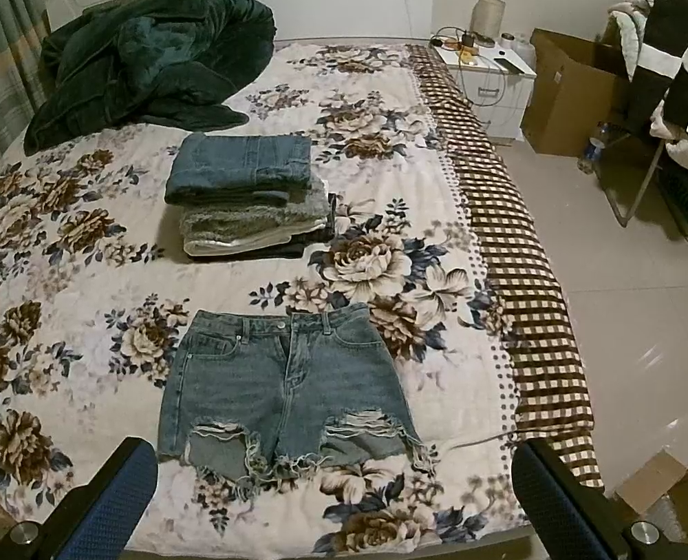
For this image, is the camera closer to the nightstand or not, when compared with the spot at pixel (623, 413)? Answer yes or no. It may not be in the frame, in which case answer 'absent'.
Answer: no
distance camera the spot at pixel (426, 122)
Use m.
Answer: about 1.41m
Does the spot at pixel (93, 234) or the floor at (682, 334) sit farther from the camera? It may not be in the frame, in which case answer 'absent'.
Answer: the floor at (682, 334)
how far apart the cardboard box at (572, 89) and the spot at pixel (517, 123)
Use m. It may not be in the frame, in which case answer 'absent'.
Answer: about 0.39m
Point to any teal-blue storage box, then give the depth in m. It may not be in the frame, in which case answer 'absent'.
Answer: absent
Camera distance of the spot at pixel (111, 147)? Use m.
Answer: about 1.31m
